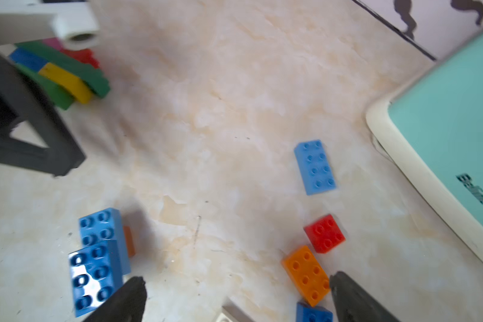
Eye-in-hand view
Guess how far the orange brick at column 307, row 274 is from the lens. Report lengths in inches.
approximately 8.7 inches
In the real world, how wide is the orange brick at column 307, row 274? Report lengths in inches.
approximately 1.4 inches
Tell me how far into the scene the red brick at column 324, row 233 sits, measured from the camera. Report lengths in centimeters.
approximately 24.0 centimeters
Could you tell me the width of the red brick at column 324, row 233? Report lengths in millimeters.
approximately 38 millimeters
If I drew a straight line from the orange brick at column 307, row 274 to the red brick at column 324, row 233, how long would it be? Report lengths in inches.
approximately 1.9 inches
